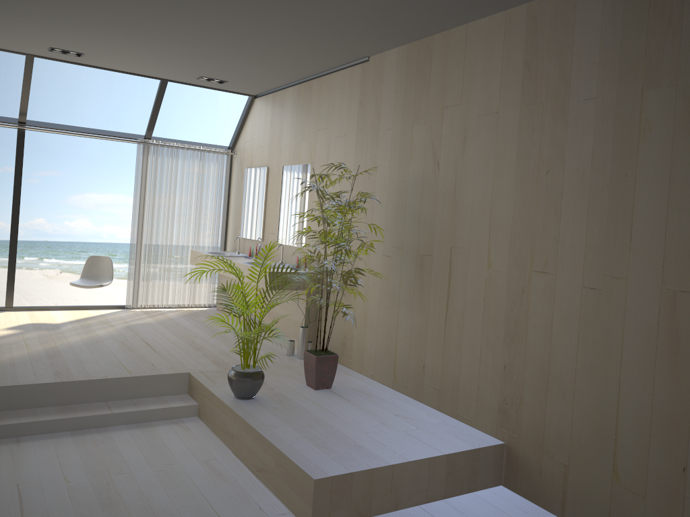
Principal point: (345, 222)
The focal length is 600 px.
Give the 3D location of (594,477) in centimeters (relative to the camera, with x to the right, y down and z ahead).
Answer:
(132, 135, 317)

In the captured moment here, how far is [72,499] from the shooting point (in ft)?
10.3

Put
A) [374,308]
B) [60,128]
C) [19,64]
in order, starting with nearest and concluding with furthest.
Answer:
[374,308]
[60,128]
[19,64]

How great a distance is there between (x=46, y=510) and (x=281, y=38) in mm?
3656

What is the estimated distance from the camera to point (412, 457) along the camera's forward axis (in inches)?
132

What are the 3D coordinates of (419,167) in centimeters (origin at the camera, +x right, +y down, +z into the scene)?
(57, -42, 458)

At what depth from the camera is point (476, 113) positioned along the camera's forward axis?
4085 mm

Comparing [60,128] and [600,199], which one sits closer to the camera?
[600,199]

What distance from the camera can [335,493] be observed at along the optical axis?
3.05 meters

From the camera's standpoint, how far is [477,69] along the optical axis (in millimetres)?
4102

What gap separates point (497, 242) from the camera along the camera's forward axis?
3853 millimetres

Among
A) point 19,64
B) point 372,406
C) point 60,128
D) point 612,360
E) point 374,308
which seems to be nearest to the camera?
point 612,360

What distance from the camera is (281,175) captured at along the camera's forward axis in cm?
665

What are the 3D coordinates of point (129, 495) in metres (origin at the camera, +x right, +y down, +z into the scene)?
(-1.17, 1.47, 3.22)

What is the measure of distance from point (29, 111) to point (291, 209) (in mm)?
12478

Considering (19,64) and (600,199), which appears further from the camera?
(19,64)

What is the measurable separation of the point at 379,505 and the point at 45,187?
608 inches

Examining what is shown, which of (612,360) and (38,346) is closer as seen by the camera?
(612,360)

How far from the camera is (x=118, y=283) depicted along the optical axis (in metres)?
16.9

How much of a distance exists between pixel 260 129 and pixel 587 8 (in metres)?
4.54

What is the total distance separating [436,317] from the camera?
4314mm

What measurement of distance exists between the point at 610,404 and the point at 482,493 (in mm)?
982

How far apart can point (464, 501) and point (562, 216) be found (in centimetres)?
174
